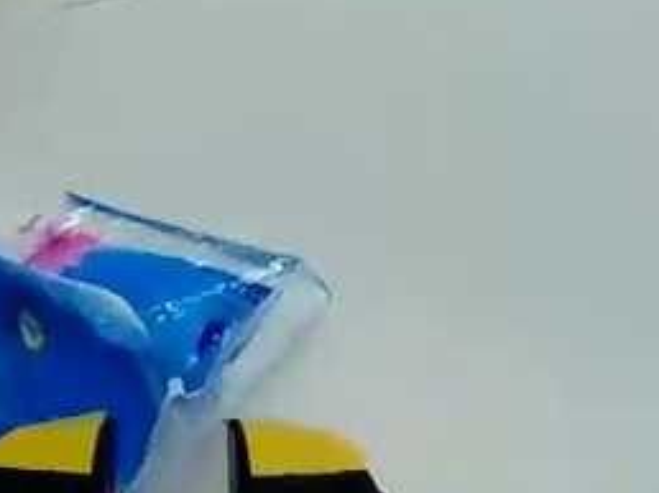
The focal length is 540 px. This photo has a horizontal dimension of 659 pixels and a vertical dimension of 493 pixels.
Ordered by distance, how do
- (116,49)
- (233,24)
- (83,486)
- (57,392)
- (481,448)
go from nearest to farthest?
(83,486)
(481,448)
(57,392)
(233,24)
(116,49)

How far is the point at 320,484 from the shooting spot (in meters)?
0.091

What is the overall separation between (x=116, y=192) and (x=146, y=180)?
0.62 inches

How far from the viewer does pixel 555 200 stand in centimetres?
16.1

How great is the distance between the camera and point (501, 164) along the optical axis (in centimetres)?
17.5

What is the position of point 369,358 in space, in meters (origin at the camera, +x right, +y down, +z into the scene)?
(0.012, 0.031, 0.147)

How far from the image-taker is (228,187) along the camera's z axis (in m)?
0.203

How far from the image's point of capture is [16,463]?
0.245 ft

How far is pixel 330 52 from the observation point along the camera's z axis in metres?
0.241

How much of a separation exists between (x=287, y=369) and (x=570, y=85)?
14.5 centimetres

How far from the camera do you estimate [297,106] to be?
8.78 inches

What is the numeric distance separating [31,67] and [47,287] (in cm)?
28.6

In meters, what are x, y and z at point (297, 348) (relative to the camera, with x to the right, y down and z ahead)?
(-0.008, 0.029, 0.154)

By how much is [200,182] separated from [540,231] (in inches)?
5.09

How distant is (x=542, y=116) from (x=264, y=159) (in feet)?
0.356

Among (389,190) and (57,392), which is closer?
(57,392)

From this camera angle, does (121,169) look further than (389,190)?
Yes

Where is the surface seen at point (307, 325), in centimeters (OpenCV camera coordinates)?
(-0.6, 2.3, 15.8)

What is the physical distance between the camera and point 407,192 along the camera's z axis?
178 millimetres

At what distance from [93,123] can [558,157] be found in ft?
0.745

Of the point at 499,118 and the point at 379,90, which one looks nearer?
the point at 499,118

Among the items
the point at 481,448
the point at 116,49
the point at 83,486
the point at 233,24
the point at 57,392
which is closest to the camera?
the point at 83,486

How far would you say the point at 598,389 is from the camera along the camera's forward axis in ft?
0.405
